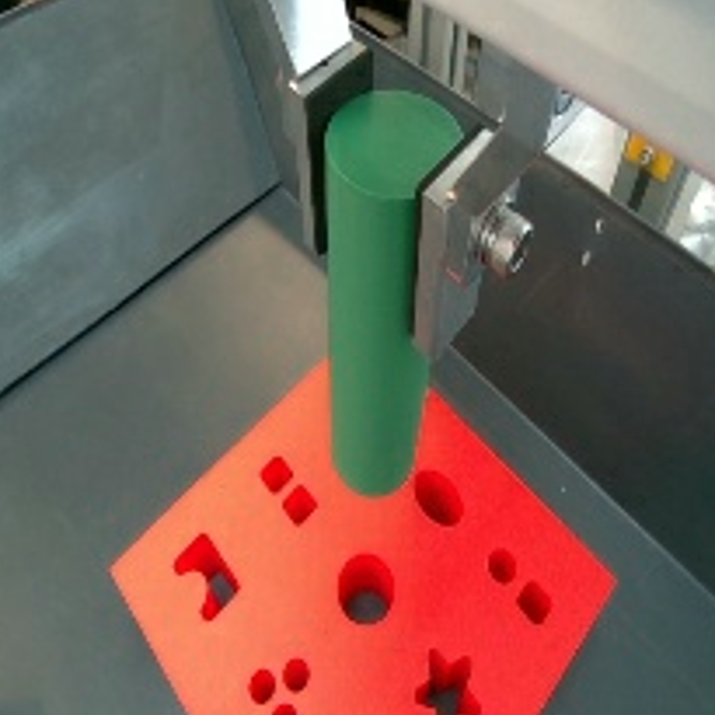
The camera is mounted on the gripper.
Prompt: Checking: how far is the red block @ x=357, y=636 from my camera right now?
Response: From the viewpoint of this photo, the red block @ x=357, y=636 is 321 mm away.

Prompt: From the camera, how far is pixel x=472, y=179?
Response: The distance from the camera to pixel x=472, y=179 is 110 mm.

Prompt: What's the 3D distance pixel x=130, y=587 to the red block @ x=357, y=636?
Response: The segment joining pixel x=130, y=587 and the red block @ x=357, y=636 has a length of 144 mm.

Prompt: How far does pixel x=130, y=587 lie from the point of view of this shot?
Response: The distance from the camera to pixel x=130, y=587 is 336 mm.

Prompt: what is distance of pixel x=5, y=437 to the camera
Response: Pixel x=5, y=437 sits 446 mm from the camera.

